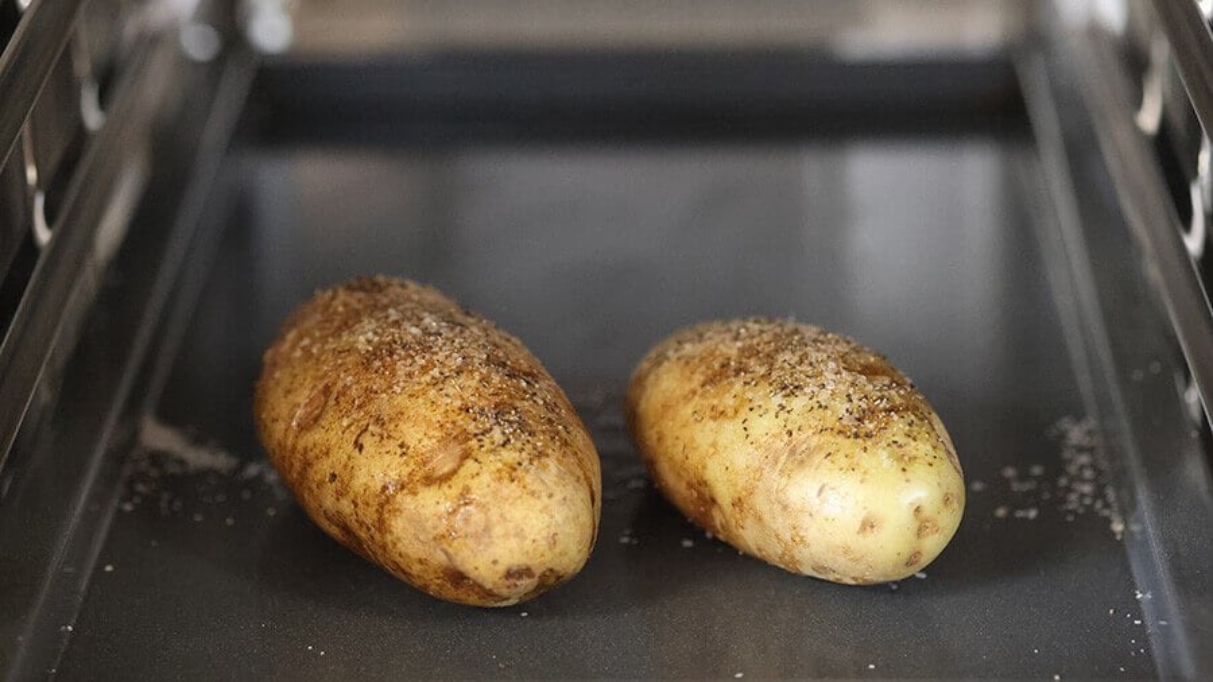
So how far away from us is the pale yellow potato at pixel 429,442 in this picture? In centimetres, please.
67.4
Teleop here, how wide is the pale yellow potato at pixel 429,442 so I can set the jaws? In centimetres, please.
7.3
